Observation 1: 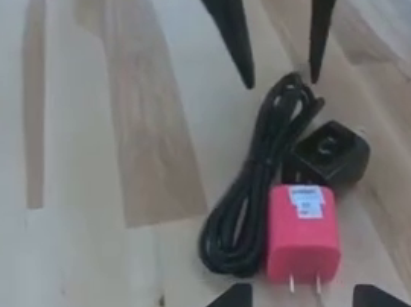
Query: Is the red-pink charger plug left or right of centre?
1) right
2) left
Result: 1) right
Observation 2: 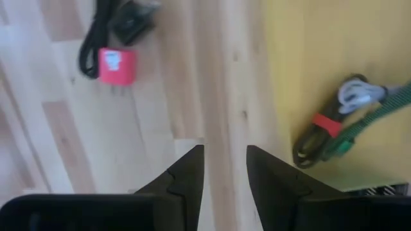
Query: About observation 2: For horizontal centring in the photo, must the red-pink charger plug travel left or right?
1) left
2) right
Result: 2) right
